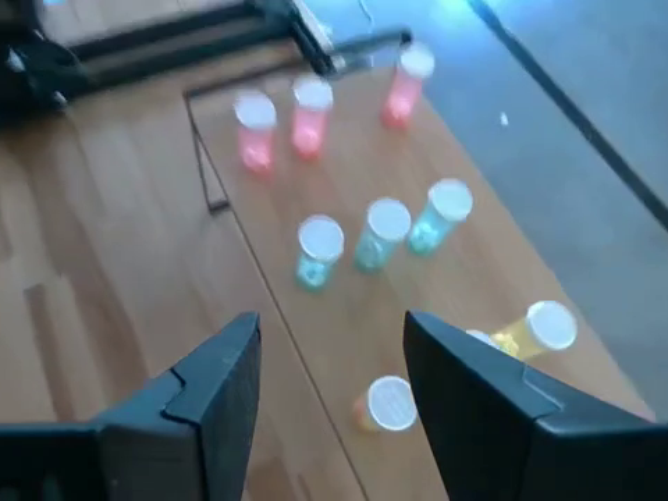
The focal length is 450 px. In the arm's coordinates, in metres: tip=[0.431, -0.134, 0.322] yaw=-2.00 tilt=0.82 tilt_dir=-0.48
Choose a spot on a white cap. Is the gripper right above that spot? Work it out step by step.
White cap: at (320, 234)
Spot straight below the gripper: (289, 433)
Gap right in the picture ≈ 0.010 m
Gap up in the picture ≈ 0.096 m
Picture right, in the arm's axes = (cos(yaw), sin(yaw)) = (cos(-2.00), sin(-2.00)) = (-0.416, -0.909)
Picture up, in the arm's axes = (-sin(yaw), cos(yaw)) = (0.909, -0.416)
Move = gap right × picture right + gap up × picture up = 0.010 × (-0.416, -0.909) + 0.096 × (0.909, -0.416) = (0.083, -0.049) m
Target = tip + move = (0.431, -0.134) + (0.083, -0.049) = (0.514, -0.183) m
Distance to move = √(0.083² + (-0.049)²) = 0.096 m
Lined up (within 0.02 m)? 0.096 ≥ 0.02, so no
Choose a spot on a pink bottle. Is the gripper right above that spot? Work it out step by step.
Pink bottle: at (313, 98)
Spot straight below the gripper: (289, 433)
Gap right in the picture ≈ 0.008 m
Gap up in the picture ≈ 0.199 m
Picture right, in the arm's axes = (cos(yaw), sin(yaw)) = (cos(-2.00), sin(-2.00)) = (-0.416, -0.909)
Picture up, in the arm's axes = (-sin(yaw), cos(yaw)) = (0.909, -0.416)
Move = gap right × picture right + gap up × picture up = 0.008 × (-0.416, -0.909) + 0.199 × (0.909, -0.416) = (0.178, -0.090) m
Target = tip + move = (0.431, -0.134) + (0.178, -0.090) = (0.609, -0.224) m
Distance to move = √(0.178² + (-0.090)²) = 0.199 m
Lined up (within 0.02 m)? 0.199 ≥ 0.02, so no
